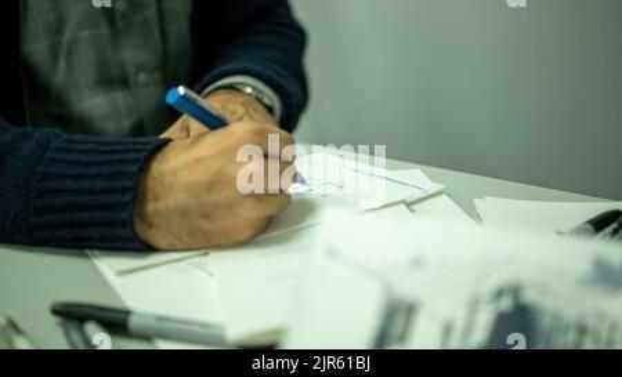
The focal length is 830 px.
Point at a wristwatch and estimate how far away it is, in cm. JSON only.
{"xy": [255, 94], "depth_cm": 69.8}
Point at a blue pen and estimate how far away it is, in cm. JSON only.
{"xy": [199, 111], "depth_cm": 57.0}
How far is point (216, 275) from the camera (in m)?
0.498
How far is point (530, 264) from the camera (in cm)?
40.5
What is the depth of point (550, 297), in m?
0.401
